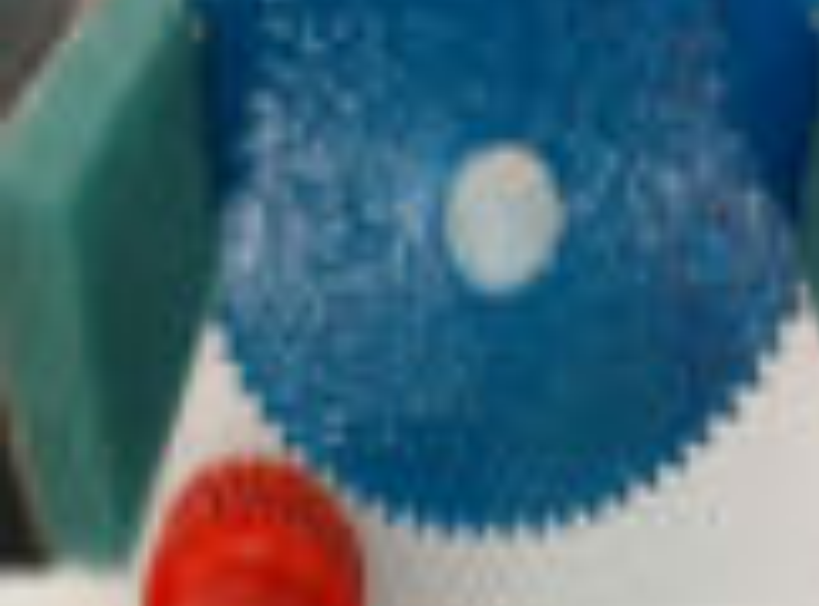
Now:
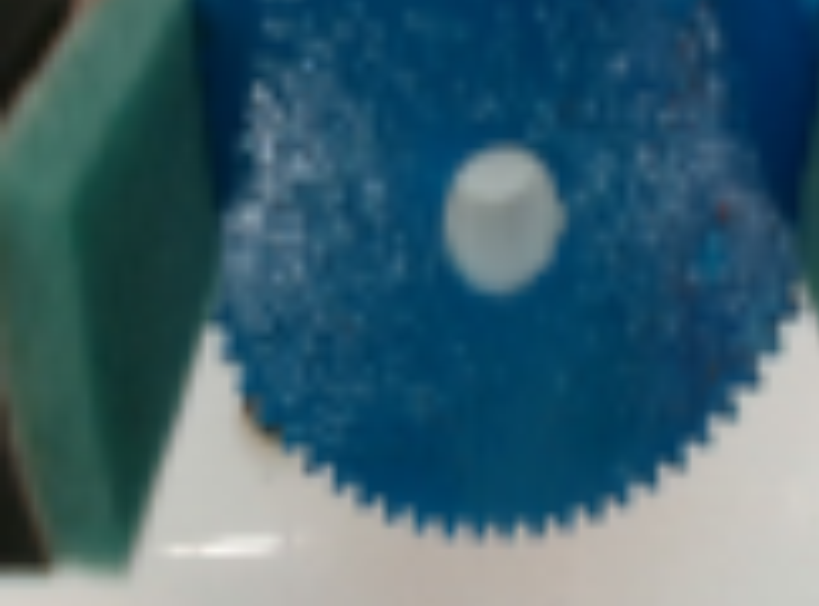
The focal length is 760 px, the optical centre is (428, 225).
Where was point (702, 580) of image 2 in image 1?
out of view
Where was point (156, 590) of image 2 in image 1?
out of view
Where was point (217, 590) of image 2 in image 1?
out of view
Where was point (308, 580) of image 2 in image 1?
out of view
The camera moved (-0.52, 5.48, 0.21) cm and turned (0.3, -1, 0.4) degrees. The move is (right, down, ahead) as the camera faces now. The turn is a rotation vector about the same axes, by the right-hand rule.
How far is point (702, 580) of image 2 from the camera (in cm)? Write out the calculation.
Match in image 1: out of view, so can't triangulate
Depth ~ 28.8 cm
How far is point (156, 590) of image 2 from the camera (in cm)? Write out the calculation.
Match in image 1: out of view, so can't triangulate
Depth ~ 27.0 cm
